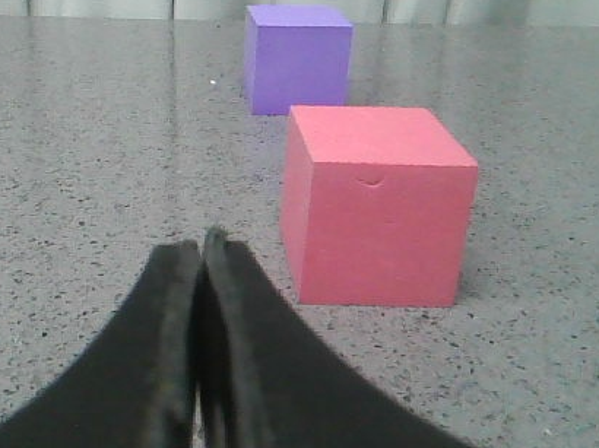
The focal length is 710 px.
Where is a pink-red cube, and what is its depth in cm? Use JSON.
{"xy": [380, 181], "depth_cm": 25.3}
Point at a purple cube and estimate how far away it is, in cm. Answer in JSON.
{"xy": [295, 64], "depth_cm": 45.3}
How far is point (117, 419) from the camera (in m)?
0.068
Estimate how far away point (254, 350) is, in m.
0.083
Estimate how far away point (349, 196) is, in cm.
25.5
